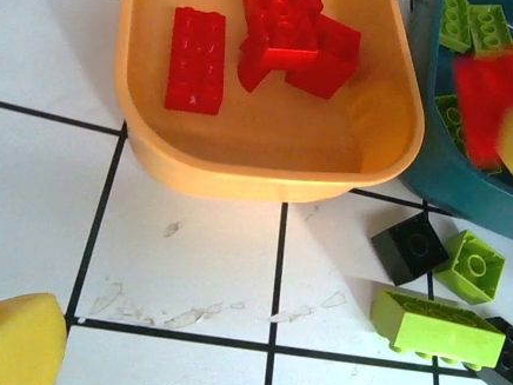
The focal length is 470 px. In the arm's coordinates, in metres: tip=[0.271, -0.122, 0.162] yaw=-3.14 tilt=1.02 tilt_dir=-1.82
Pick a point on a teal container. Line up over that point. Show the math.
Teal container: at (500, 204)
Going straight down, the gripper lands at: (168, 366)
Offset right in the picture: about 0.172 m
Offset up in the picture: about 0.088 m
Picture right, in the arm's axes = (cos(yaw), sin(yaw)) = (cos(-3.14), sin(-3.14)) = (-1.000, -0.002)
Picture up, in the arm's axes = (-sin(yaw), cos(yaw)) = (0.002, -1.000)
Move = offset right * picture right + offset up * picture up = 0.172 * (-1.000, -0.002) + 0.088 * (0.002, -1.000) = (-0.172, -0.088) m
Goal = tip + move = (0.271, -0.122) + (-0.172, -0.088) = (0.099, -0.210) m
Distance to move = sqrt((-0.172)^2 + (-0.088)^2) = 0.193 m
Lined up to begin with (within 0.02 m)? 0.193 >= 0.02, so no
